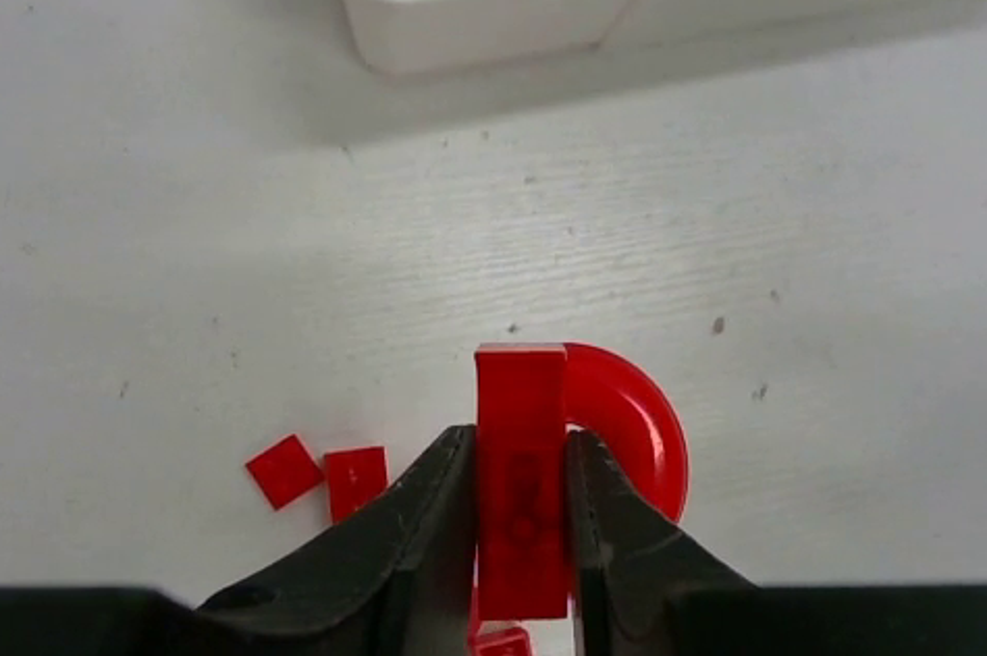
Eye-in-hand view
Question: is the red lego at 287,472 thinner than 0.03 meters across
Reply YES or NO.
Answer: YES.

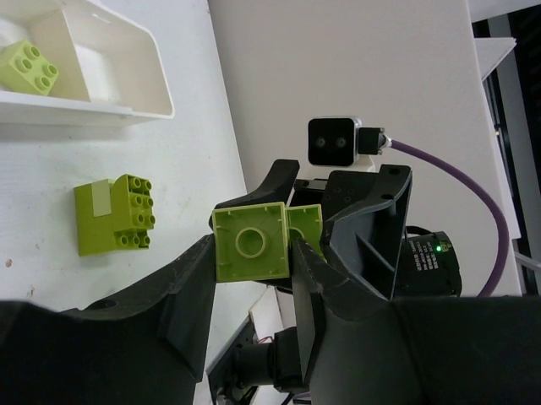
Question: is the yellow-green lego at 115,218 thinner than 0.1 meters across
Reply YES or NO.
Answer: YES.

